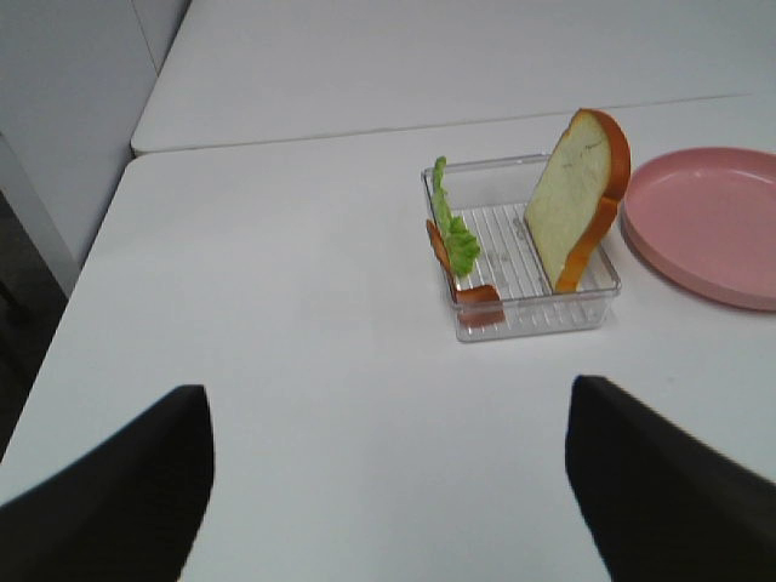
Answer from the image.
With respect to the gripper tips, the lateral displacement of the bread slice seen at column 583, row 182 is 166 millimeters to the right.
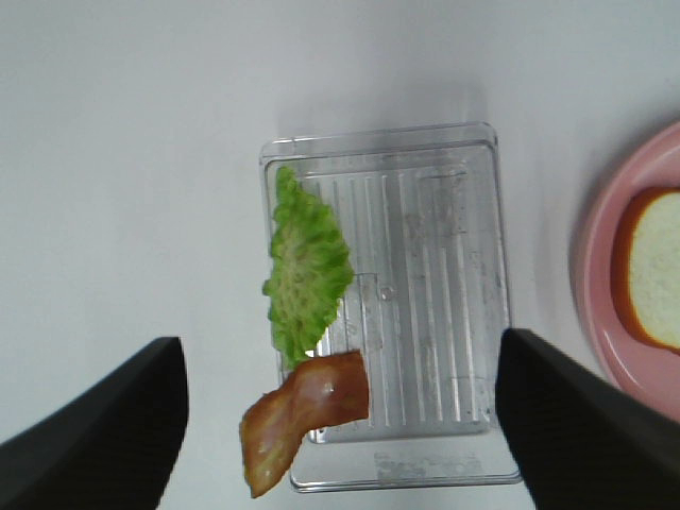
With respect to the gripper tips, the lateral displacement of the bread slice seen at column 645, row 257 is 184 millimeters to the right.
